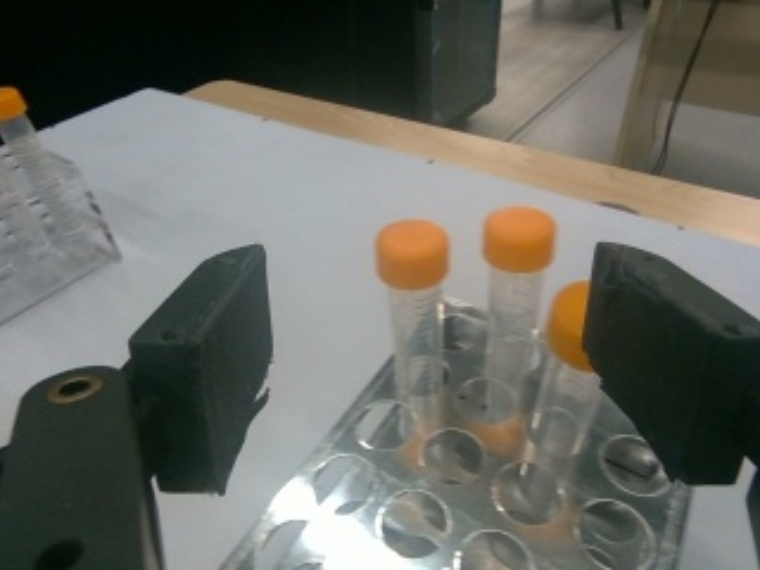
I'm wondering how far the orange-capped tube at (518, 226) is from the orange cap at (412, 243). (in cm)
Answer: approx. 3 cm
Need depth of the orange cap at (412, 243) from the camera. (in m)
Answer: approx. 0.14 m
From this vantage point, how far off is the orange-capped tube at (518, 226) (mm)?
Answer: approx. 149 mm
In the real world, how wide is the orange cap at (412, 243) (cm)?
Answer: approx. 2 cm
